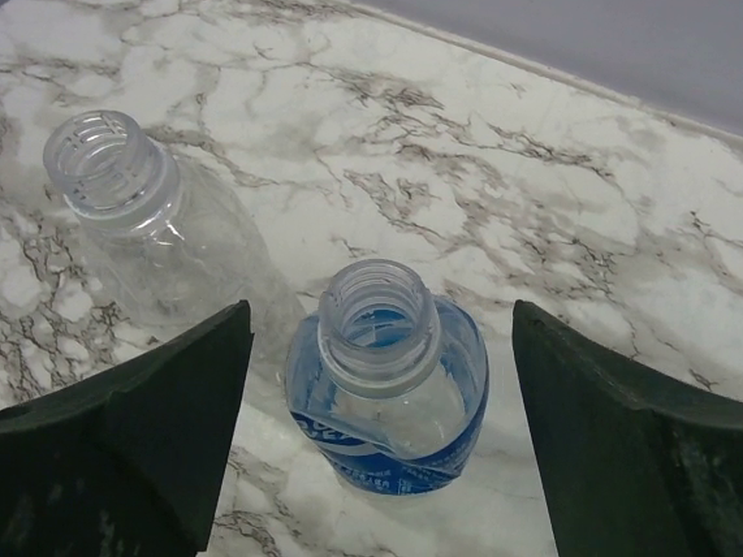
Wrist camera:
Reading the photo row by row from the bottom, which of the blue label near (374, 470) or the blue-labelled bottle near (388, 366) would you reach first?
the blue label
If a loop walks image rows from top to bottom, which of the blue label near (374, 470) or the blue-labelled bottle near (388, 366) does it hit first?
the blue-labelled bottle
